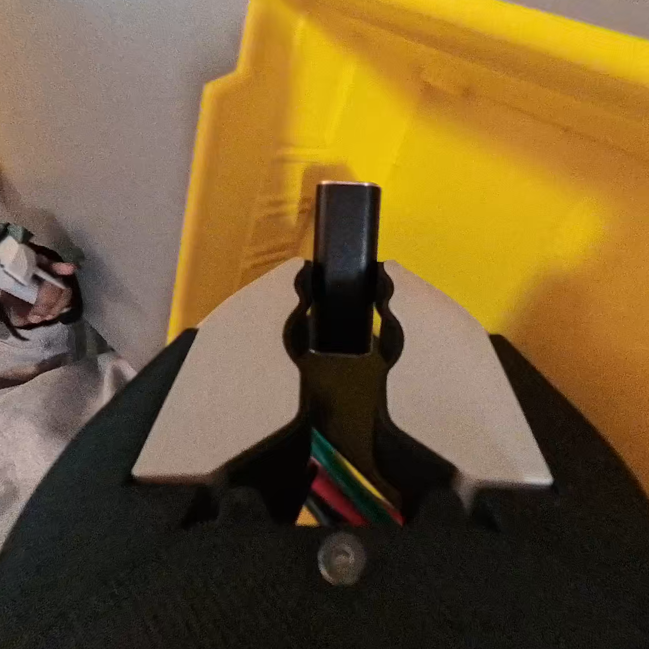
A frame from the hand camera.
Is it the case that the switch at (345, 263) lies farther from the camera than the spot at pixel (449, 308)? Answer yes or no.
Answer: yes
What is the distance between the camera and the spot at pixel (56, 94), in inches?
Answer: about 15.7 inches
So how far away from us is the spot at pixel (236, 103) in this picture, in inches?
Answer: about 4.6 inches
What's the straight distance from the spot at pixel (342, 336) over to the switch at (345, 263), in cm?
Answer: about 2.5 centimetres
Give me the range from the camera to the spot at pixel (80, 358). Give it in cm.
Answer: about 63.1 centimetres
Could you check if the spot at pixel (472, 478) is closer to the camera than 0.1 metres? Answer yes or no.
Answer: yes
